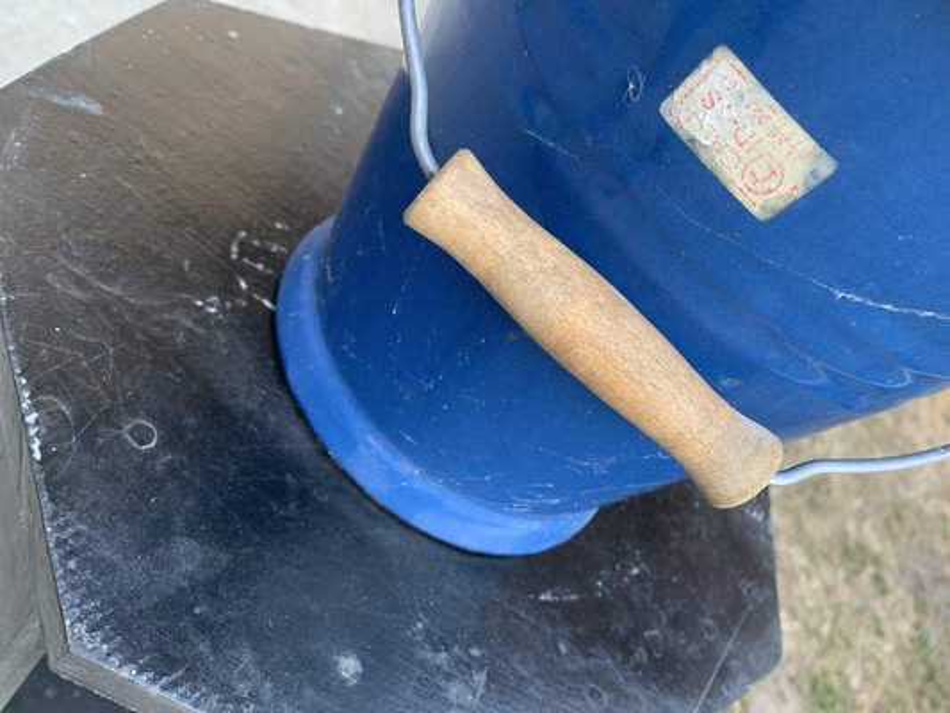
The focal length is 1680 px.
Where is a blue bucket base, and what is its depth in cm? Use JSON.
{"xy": [376, 444], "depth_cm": 50.3}
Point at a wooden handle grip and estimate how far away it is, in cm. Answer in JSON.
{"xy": [594, 332], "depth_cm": 39.4}
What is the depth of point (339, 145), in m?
0.623
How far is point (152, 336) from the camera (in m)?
0.505
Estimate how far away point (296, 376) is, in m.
0.517
